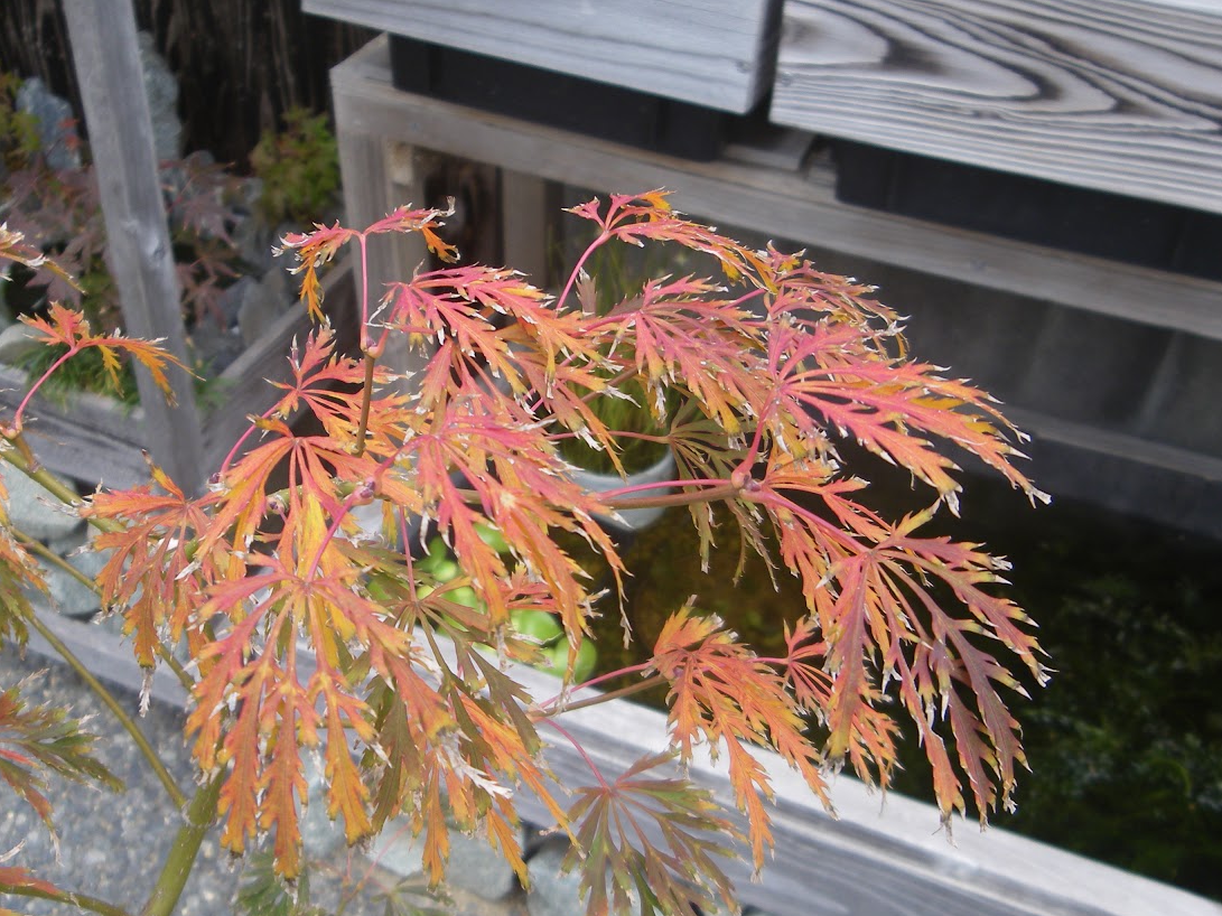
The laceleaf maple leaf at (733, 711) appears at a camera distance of 0.509 meters.
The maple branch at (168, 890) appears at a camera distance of 0.566 meters.
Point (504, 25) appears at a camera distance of 0.733 meters.
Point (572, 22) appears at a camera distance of 0.719 meters.
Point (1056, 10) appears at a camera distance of 0.647 meters.
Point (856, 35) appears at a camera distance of 0.682 meters.
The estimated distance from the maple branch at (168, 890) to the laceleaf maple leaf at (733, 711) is 0.215 meters.
